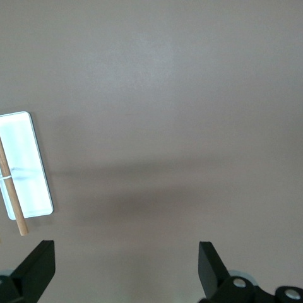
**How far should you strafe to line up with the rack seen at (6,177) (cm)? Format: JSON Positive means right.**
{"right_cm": -24.3}

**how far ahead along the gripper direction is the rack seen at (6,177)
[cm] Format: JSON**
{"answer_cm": 28.3}

